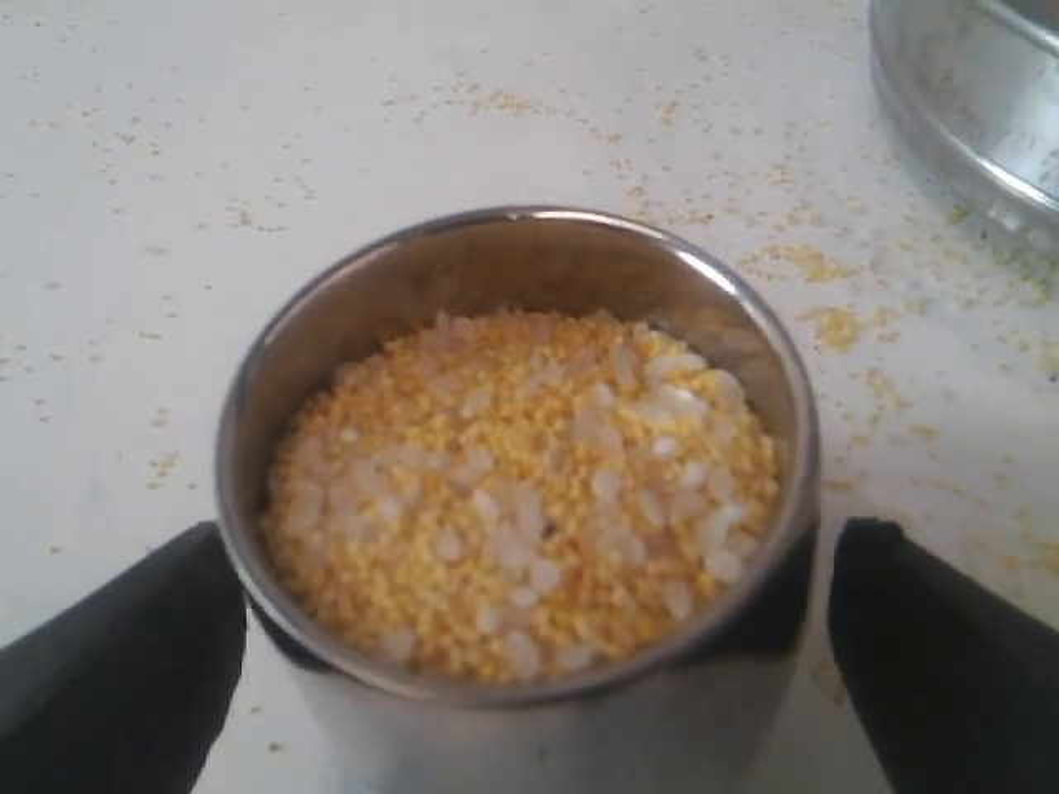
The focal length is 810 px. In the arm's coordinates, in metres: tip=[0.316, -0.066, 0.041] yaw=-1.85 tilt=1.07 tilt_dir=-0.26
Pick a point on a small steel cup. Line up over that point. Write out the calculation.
Small steel cup: at (498, 728)
Spot straight below the gripper: (538, 577)
Error right in the picture ≈ -0.004 m
Error up in the picture ≈ -0.030 m
Picture right, in the arm's axes = (cos(yaw), sin(yaw)) = (cos(-1.85), sin(-1.85)) = (-0.276, -0.961)
Picture up, in the arm's axes = (-sin(yaw), cos(yaw)) = (0.961, -0.276)
Move = error right × picture right + error up × picture up = -0.004 × (-0.276, -0.961) + (-0.030) × (0.961, -0.276) = (-0.028, 0.012) m
Goal = tip + move = (0.316, -0.066) + (-0.028, 0.012) = (0.288, -0.054) m
Distance to move = √((-0.028)² + 0.012²) = 0.030 m
Lined up already (within 0.02 m)? 0.030 ≥ 0.02, so no
